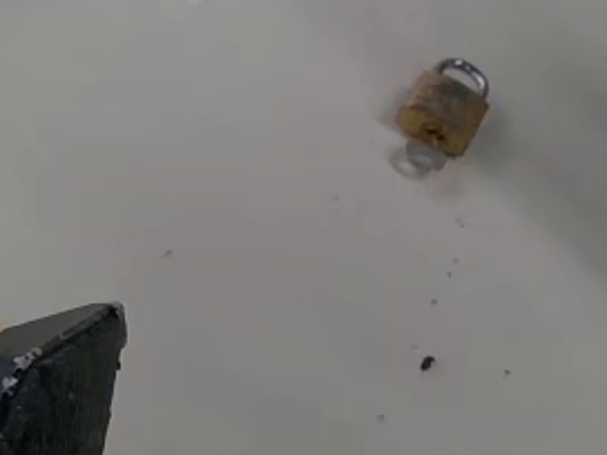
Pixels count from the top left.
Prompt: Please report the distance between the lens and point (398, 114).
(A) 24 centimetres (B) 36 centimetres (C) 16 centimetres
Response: (A) 24 centimetres

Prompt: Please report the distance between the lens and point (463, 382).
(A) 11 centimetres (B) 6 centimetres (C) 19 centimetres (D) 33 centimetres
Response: (C) 19 centimetres

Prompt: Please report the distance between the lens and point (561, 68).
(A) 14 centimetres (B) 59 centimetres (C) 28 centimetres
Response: (C) 28 centimetres

